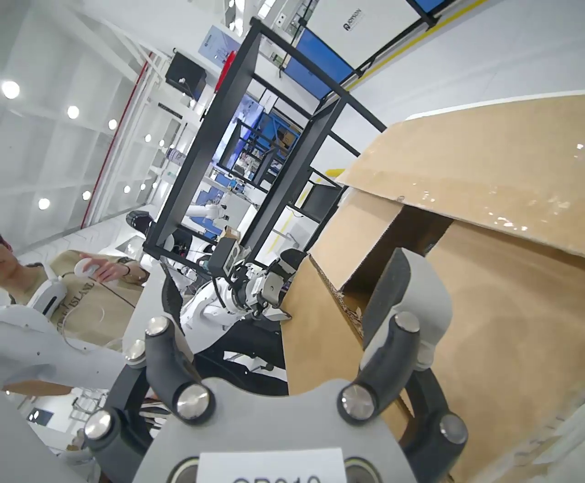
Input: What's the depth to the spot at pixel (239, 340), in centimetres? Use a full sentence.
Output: The camera is separated from the spot at pixel (239, 340) by 87.4 cm.
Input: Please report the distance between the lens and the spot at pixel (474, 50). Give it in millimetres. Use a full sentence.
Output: The camera is separated from the spot at pixel (474, 50) by 1304 mm.
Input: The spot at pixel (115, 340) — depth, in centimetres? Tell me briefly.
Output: The depth of the spot at pixel (115, 340) is 72.4 cm.
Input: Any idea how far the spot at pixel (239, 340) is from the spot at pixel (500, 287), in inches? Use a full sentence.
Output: A string stretched from the spot at pixel (239, 340) to the spot at pixel (500, 287) would measure 34.9 in.
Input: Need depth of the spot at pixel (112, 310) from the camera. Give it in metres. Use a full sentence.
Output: The estimated depth of the spot at pixel (112, 310) from the camera is 0.803 m.
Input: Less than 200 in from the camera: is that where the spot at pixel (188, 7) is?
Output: yes
